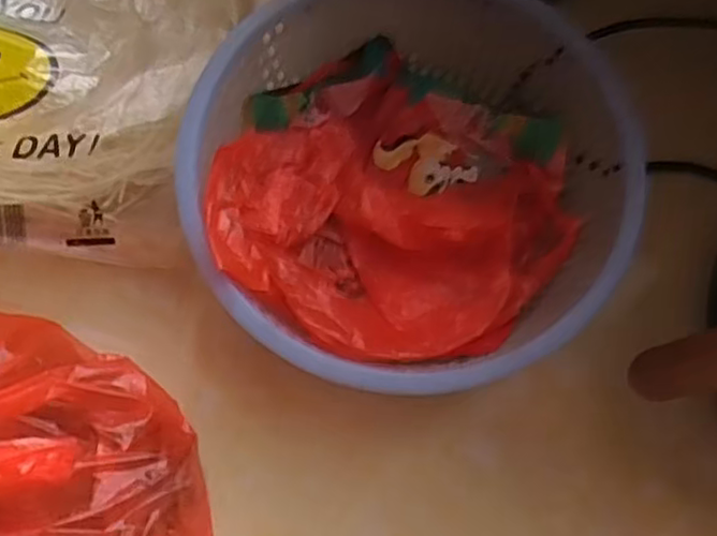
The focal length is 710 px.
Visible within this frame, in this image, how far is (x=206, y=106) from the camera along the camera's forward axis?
0.448 m

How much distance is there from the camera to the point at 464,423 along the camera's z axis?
487 mm

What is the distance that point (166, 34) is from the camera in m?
0.511

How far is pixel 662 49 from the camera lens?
0.638 metres

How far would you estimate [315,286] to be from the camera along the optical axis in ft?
1.415

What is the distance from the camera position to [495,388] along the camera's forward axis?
0.490 meters

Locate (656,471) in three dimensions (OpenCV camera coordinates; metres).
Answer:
(0.199, 0.136, 0.475)

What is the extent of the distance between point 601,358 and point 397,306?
14.6 centimetres

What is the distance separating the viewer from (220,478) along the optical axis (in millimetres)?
479

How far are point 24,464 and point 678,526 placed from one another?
0.400 metres

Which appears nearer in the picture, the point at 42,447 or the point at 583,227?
the point at 42,447

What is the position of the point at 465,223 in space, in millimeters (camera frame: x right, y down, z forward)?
(71, -30, 473)

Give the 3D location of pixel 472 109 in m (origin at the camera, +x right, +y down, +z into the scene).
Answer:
(0.084, -0.116, 0.519)

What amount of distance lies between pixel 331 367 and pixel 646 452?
8.82 inches

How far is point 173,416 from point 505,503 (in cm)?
22.9

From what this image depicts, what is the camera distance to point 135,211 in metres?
0.490

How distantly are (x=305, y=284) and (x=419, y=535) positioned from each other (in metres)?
0.185

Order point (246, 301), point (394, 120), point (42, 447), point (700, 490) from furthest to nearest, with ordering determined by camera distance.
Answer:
1. point (394, 120)
2. point (700, 490)
3. point (246, 301)
4. point (42, 447)

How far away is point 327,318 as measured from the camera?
16.81 inches

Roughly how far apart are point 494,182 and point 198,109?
0.217 meters

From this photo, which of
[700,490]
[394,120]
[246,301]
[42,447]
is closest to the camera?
[42,447]

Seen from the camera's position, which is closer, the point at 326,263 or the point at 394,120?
the point at 326,263

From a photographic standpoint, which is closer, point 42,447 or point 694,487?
point 42,447
